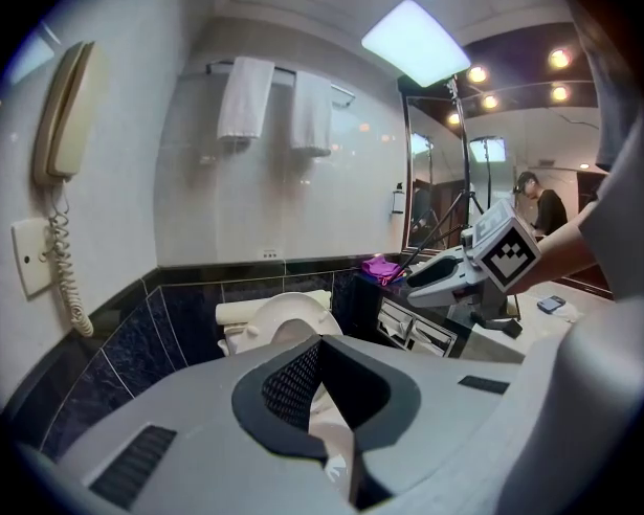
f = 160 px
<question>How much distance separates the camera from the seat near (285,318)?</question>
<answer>Its depth is about 41.2 cm.</answer>
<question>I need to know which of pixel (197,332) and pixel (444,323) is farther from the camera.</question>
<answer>The more distant is pixel (197,332).</answer>
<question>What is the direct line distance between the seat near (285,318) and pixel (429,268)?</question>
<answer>About 36.6 cm.</answer>
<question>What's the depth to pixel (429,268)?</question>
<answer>Estimated at 25.2 cm.</answer>
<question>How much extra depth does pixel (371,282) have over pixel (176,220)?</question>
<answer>Roughly 29.0 cm.</answer>
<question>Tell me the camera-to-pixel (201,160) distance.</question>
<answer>About 39.1 cm from the camera.</answer>
